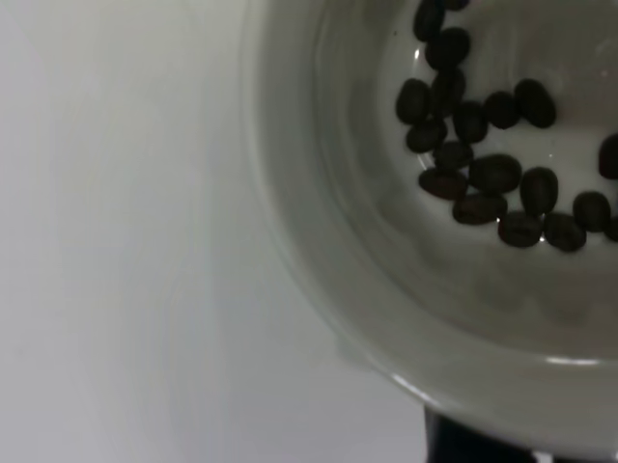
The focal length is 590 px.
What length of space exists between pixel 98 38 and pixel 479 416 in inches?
7.06

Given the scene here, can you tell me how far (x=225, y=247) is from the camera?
0.203 m

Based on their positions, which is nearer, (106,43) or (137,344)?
(106,43)

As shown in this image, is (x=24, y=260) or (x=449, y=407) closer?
(x=449, y=407)

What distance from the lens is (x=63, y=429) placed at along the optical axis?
256 mm

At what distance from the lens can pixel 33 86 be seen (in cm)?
22.0

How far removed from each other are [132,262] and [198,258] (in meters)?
0.029

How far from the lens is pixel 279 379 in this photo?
20.7cm

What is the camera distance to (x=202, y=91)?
0.194 metres

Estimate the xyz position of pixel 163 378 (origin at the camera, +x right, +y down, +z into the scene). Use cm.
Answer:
(-5.8, 5.4, 22.8)

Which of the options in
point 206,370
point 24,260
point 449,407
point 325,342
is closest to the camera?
point 449,407

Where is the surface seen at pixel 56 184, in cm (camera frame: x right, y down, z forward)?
(-9.8, -2.0, 22.6)

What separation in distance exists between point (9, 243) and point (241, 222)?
0.110 metres

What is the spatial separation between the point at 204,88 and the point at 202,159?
0.077 feet

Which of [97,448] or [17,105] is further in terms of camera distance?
[97,448]

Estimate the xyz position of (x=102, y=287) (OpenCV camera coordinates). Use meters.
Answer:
(-0.082, 0.019, 0.229)

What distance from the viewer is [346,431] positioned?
7.93 inches

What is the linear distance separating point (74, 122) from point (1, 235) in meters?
0.064

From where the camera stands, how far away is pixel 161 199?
210mm

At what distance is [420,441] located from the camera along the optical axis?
0.192 m

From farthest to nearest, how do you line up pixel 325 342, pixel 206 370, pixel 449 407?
pixel 206 370 > pixel 325 342 > pixel 449 407

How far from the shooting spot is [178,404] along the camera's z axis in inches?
8.99
